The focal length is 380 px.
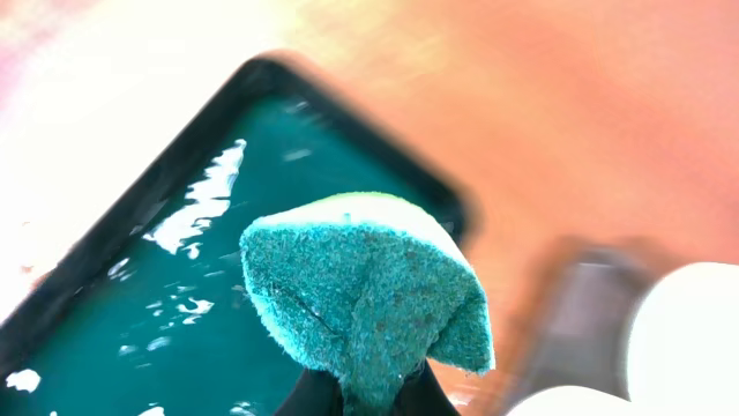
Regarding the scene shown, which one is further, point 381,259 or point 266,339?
point 266,339

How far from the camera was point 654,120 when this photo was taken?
15.63 inches

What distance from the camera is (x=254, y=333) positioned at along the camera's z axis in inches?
9.31

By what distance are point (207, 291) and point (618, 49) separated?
0.466 m

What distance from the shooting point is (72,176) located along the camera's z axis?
225mm

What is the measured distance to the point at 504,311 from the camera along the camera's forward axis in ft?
0.972

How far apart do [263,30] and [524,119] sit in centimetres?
23.7

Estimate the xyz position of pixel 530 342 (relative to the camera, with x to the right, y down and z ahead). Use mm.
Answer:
(128, 106, 296)

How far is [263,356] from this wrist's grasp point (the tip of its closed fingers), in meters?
0.166

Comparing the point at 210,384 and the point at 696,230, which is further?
the point at 696,230

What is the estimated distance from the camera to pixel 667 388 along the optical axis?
1.063 ft

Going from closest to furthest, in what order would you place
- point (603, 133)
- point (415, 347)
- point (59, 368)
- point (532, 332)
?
point (415, 347), point (59, 368), point (532, 332), point (603, 133)

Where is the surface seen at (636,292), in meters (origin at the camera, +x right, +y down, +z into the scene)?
(0.243, 0.076, 0.338)

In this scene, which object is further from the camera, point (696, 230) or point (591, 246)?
point (696, 230)

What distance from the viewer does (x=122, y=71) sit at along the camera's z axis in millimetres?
246

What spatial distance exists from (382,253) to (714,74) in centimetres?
57.5

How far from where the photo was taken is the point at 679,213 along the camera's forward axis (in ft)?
1.252

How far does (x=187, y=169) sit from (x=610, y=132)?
38.7 cm

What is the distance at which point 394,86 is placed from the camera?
1.011 feet

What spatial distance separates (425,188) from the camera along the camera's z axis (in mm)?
278

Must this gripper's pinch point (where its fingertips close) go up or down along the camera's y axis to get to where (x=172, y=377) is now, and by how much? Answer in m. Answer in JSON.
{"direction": "down", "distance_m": 0.065}

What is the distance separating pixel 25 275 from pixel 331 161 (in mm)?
192

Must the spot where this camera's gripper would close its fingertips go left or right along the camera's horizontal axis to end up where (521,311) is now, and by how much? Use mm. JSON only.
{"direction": "right", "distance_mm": 123}

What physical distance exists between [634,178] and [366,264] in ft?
1.311

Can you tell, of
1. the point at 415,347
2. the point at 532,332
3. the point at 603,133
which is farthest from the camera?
the point at 603,133

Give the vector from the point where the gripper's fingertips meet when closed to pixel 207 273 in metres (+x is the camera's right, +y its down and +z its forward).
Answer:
(-0.101, 0.007, 0.139)

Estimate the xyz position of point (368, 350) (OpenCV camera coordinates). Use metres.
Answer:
(0.000, 0.028, 0.075)
